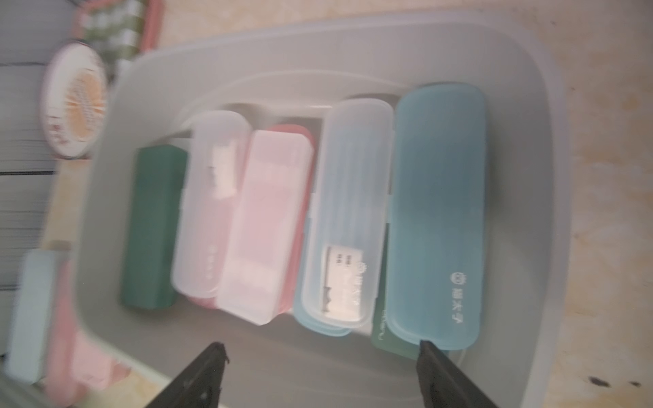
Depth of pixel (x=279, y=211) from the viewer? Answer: 24.2 cm.
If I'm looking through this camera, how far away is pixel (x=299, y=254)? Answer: 23.8 cm.
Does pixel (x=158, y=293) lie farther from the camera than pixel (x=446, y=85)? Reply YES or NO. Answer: YES.
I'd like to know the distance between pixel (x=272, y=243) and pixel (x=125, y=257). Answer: 21.7 cm.
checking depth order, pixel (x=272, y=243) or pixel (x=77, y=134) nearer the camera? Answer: Pixel (x=272, y=243).
